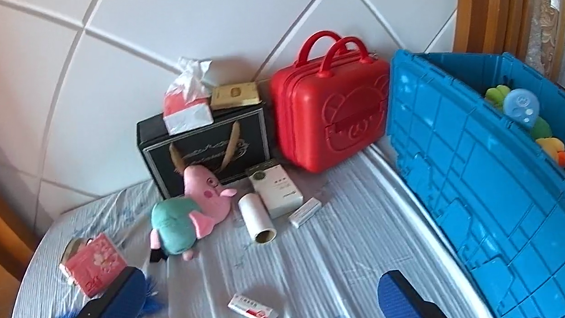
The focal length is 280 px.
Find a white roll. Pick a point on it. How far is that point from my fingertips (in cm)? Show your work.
Where the fingertips would meet: pixel (258, 262), depth ≈ 13.1 cm
White roll: pixel (257, 219), depth ≈ 51.4 cm
Ahead = object depth - fingertip depth = 51.4 - 13.1 = 38.3 cm
Right of the fingertips ≈ -0.1 cm
Down from the fingertips ≈ 2.0 cm
Straight-line distance = sqrt(ahead^2 + right^2 + down^2) = sqrt(38.3^2 + (-0.1)^2 + 2.0^2) = 38.4 cm
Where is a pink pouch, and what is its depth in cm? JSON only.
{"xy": [93, 264], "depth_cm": 43.2}
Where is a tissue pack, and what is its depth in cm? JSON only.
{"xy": [187, 104], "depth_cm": 45.9}
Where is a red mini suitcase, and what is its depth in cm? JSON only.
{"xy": [330, 109], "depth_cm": 50.1}
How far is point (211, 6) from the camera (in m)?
0.47
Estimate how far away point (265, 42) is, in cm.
56.3
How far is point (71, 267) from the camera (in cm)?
42.1
